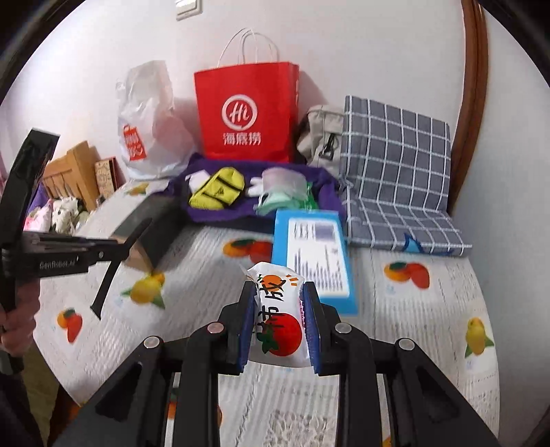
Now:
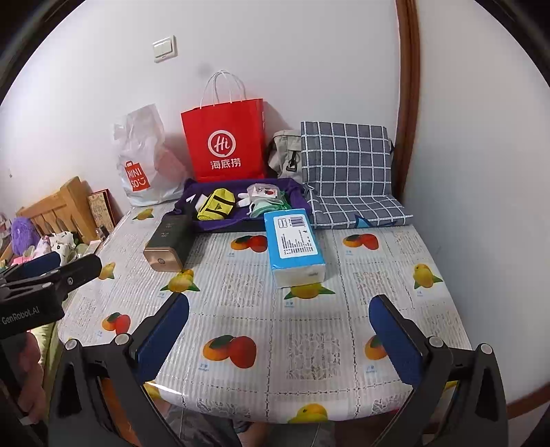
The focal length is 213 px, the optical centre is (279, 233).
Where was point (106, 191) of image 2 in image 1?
[112, 159]
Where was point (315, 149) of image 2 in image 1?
[361, 133]
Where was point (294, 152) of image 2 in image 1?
[332, 135]
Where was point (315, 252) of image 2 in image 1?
[345, 291]
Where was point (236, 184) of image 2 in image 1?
[251, 166]
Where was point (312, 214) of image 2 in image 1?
[347, 222]
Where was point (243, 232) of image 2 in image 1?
[245, 231]
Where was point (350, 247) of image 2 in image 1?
[393, 281]
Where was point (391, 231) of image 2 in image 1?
[445, 263]
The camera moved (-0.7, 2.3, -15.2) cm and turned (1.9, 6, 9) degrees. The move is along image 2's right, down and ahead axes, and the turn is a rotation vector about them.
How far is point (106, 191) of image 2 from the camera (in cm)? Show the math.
Same point in image 1: (112, 159)
Lens distortion: too large to triangulate
Depth by eye: about 76.0 cm
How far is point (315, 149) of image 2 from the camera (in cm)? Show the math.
Same point in image 1: (361, 133)
Lens distortion: too large to triangulate
Depth by eye: about 52.0 cm
